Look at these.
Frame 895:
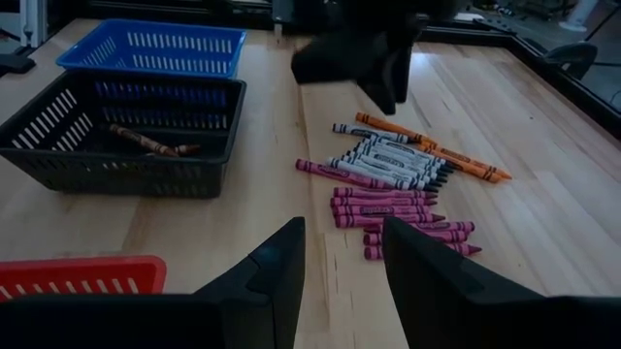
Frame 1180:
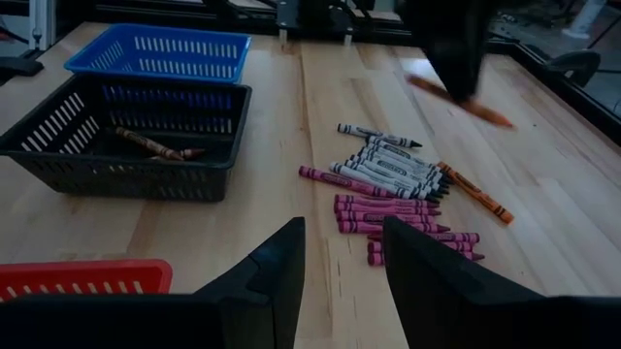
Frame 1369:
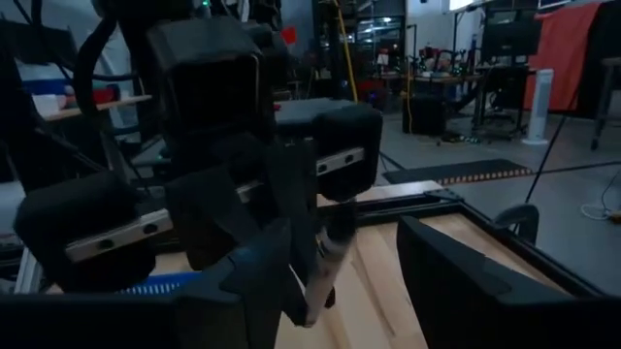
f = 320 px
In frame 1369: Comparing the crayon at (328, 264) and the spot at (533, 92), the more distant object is the spot at (533, 92).
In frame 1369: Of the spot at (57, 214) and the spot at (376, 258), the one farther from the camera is the spot at (376, 258).
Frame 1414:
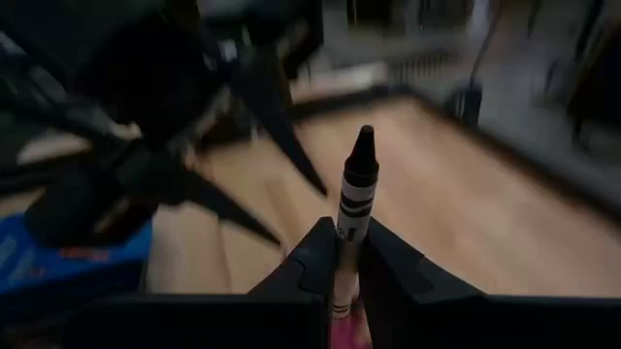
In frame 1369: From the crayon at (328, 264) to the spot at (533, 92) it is 480.8 centimetres.
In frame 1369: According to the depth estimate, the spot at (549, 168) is 302.7 centimetres from the camera.
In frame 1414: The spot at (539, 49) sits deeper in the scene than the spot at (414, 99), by 251.1 centimetres.
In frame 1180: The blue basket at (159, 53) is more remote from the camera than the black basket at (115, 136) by 7.5 centimetres.
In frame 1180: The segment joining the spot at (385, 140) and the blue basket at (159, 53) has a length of 28.0 centimetres.
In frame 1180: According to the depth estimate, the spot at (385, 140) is 33.5 centimetres from the camera.
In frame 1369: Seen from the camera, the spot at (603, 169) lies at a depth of 294.5 centimetres.
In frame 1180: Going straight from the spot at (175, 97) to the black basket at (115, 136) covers 6.9 centimetres.
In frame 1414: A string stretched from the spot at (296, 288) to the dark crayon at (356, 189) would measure 2.5 centimetres.
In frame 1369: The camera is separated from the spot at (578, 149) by 351.6 centimetres.
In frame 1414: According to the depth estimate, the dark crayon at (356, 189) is 7.2 centimetres from the camera.
